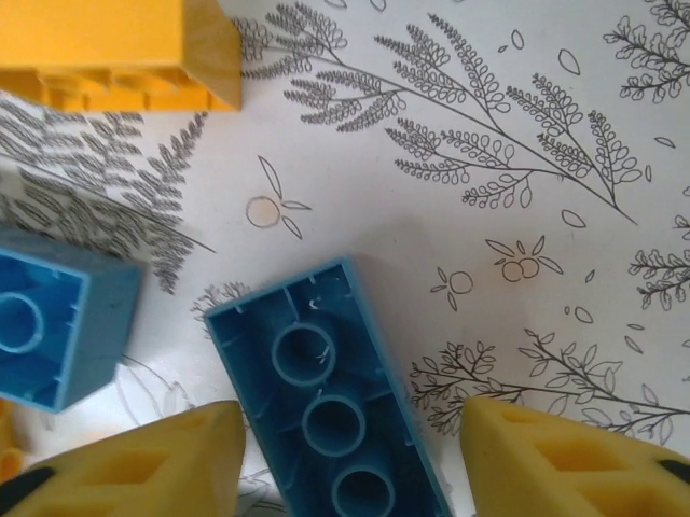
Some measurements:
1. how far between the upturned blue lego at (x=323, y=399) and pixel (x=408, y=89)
approximately 7.4 cm
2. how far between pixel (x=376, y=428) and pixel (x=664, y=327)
approximately 7.4 cm
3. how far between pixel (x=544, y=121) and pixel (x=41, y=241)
approximately 12.7 cm
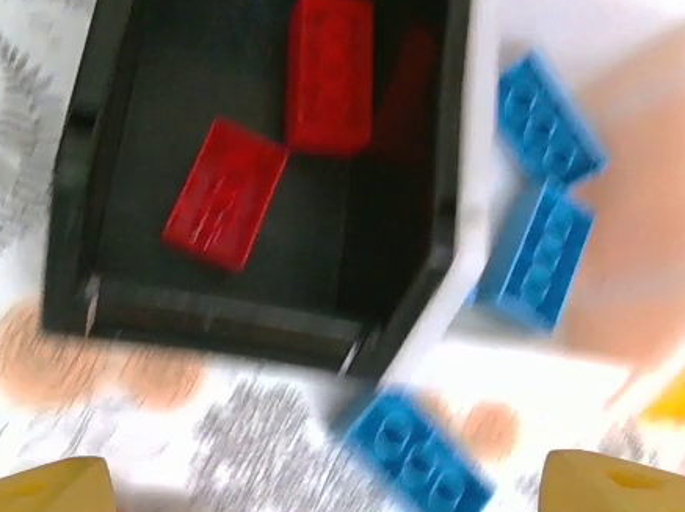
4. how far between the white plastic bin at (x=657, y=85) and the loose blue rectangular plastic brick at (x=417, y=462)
approximately 19.4 cm
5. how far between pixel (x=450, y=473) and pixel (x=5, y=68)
approximately 23.5 cm
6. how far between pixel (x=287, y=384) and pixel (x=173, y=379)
approximately 4.6 cm
